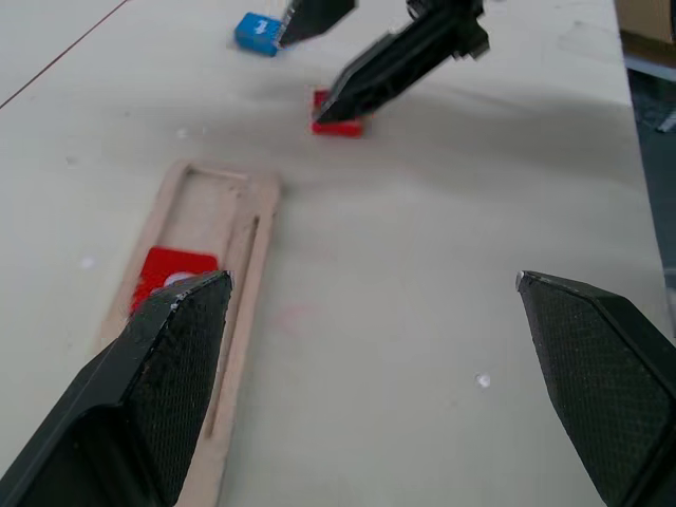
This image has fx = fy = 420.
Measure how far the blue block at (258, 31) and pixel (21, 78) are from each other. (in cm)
15.1 centimetres.
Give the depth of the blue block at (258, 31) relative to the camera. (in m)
0.288 metres.
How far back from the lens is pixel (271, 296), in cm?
19.3 centimetres.
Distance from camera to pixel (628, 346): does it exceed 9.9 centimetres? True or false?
False.
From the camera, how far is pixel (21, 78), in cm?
25.3 centimetres.
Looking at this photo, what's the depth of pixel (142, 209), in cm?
21.2 centimetres.
